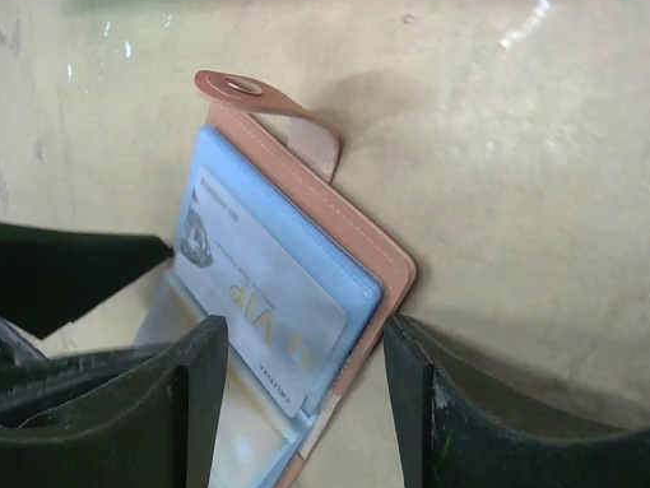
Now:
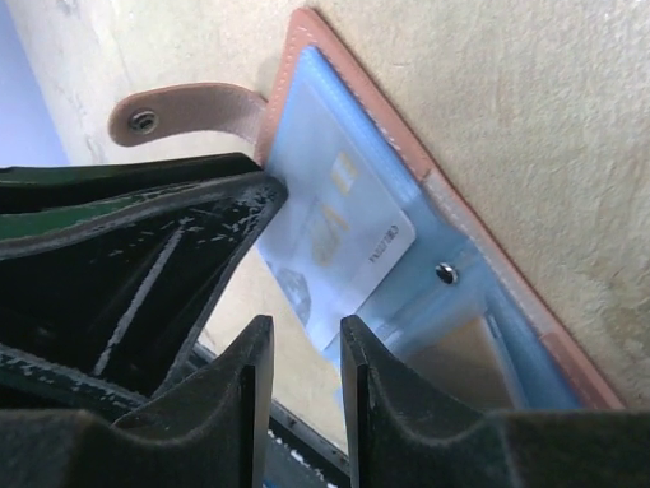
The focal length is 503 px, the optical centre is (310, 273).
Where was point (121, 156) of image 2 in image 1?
[26, 188]
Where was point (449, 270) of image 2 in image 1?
moved
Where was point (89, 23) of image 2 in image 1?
[29, 66]
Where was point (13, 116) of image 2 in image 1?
out of view
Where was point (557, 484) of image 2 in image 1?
on the gripper
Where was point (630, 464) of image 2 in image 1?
on the gripper
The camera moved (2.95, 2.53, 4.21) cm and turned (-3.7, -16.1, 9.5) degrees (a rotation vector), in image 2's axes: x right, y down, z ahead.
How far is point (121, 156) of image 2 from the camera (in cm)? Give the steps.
In image 1: (26, 188)
Lens distortion: small
Without the rotation = (26, 188) rotated by (3.7, 16.1, -9.5) degrees = (177, 198)
Shift in x = 177 − 121 = 56 px
Pixels from centre = 177 − 310 = -133 px
Depth = (focal length × move right − pixels from centre × move ahead) / shift = (503 × 2.95 − (-133) × 4.21) / 56 = (1483.85 − (-559.93)) / 56 = 2043.78 / 56 = 36.5 cm
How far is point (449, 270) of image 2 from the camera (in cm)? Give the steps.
In image 1: it moved, so can't triangulate
Estimated depth ≈ 11.9 cm
